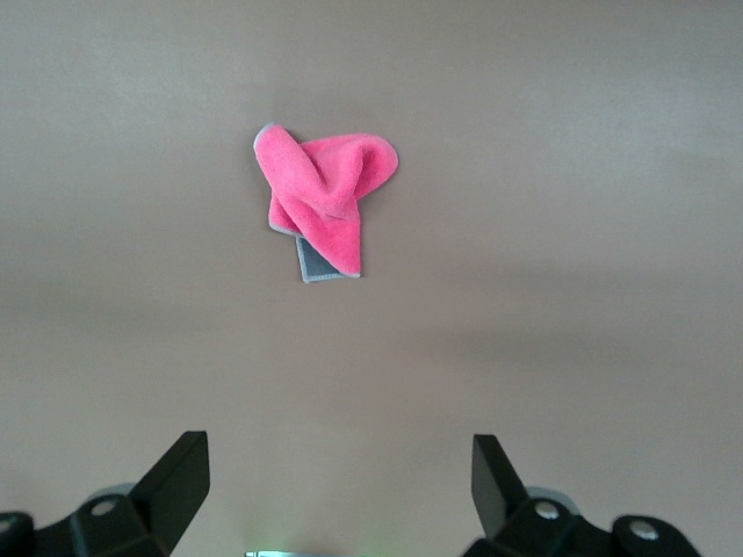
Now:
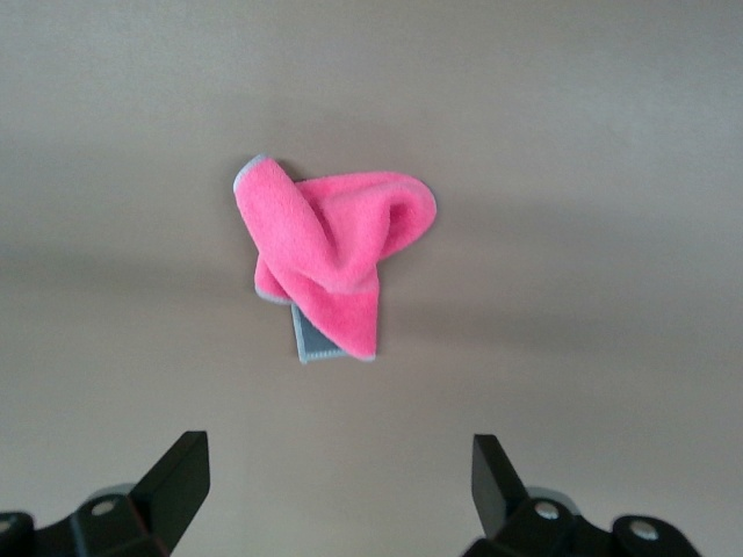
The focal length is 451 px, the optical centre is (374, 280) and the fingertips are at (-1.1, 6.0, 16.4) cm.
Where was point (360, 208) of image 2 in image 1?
[341, 154]
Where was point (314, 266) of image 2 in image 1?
[311, 192]
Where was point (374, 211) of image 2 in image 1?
[351, 154]
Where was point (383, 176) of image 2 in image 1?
[358, 136]
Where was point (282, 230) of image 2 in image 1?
[288, 170]
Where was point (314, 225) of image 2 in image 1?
[310, 166]
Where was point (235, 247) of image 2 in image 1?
[254, 197]
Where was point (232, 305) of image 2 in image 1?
[251, 242]
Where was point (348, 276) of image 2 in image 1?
[335, 198]
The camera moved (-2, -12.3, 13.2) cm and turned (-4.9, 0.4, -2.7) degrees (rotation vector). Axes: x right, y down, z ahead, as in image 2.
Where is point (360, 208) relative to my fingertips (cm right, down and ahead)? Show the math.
Match in image 1: (341, 154)
Lens distortion: small
Without the rotation = (341, 154) rotated by (4.9, -0.4, 2.7) degrees = (344, 110)
Disparity in y = 110 − 208 = -98 px
Pixels from centre = 110 − 280 = -170 px
Depth = (focal length × move down − pixels from centre × move ahead) ÷ disparity = (451 × (-12.3) − (-170) × 13.2) ÷ (-98) = (-5547.3 − (-2244)) ÷ (-98) = -3303.3 ÷ (-98) = 33.7 cm
Right of the camera = (x − centre x) × depth ÷ focal length = (360 − 374) × 33.7 ÷ 451 = -1.0 cm
Down from the camera = (y − centre y) × depth ÷ focal length = (208 − 280) × 33.7 ÷ 451 = -5.4 cm
From the fingertips = (right, down, depth) − fingertips = (-1.0, -5.4, 33.7) − (-1.1, 6.0, 16.4) = (0.1, -11.4, 17.3) cm
Would closing now pinch that exact spot? no
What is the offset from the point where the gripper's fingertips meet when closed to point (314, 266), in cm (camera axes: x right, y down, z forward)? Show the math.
Match in image 1: (311, 192)
Lens distortion: small
Without the rotation = (311, 192) rotated by (4.9, -0.4, 2.7) degrees = (312, 148)
Disparity in y = 148 − 266 = -118 px
Pixels from centre = 148 − 280 = -132 px
Depth = (focal length × move down − pixels from centre × move ahead) ÷ disparity = (451 × (-12.3) − (-132) × 13.2) ÷ (-118) = (-5547.3 − (-1742.4)) ÷ (-118) = -3804.9 ÷ (-118) = 32.2 cm
Right of the camera = (x − centre x) × depth ÷ focal length = (314 − 374) × 32.2 ÷ 451 = -4.3 cm
Down from the camera = (y − centre y) × depth ÷ focal length = (266 − 280) × 32.2 ÷ 451 = -1.0 cm
From the fingertips = (right, down, depth) − fingertips = (-4.3, -1.0, 32.2) − (-1.1, 6.0, 16.4) = (-3.2, -7.0, 15.8) cm
Would closing now pinch that exact spot? no
